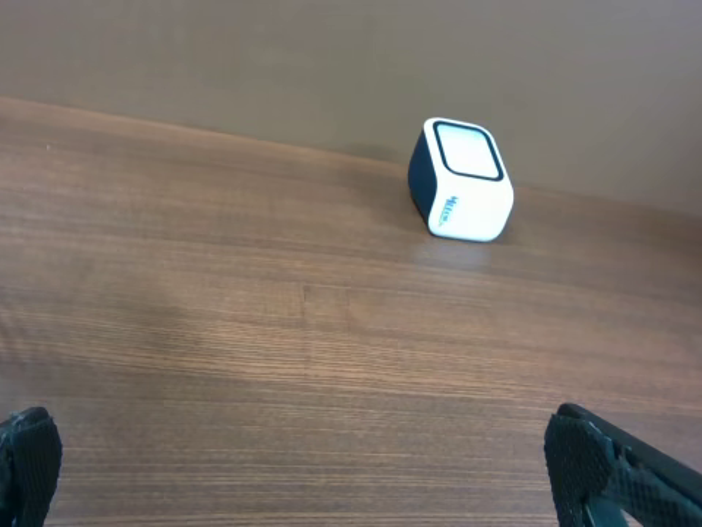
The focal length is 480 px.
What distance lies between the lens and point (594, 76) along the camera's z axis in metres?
0.623

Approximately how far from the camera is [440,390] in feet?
1.118

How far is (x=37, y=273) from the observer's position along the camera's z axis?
1.042 ft

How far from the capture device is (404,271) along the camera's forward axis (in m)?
0.448

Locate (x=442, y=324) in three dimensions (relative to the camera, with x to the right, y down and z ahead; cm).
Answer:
(7.4, 5.0, 40.1)

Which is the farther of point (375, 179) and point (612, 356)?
point (375, 179)

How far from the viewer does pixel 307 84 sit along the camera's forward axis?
0.570 metres

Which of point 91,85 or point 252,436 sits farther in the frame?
point 91,85

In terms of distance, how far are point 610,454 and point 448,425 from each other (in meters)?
0.250

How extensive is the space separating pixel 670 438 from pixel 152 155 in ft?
1.720

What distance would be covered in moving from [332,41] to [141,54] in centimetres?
21.9

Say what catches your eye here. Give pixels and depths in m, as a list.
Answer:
- scanner (465,179): 0.495 m

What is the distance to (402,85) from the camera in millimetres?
591

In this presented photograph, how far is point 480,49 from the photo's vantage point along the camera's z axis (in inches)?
22.76

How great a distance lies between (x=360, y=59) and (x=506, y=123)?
0.217 metres

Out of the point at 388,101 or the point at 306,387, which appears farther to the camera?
the point at 388,101

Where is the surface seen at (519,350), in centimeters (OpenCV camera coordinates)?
(13.6, 7.1, 40.1)

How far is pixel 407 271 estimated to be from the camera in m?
0.449
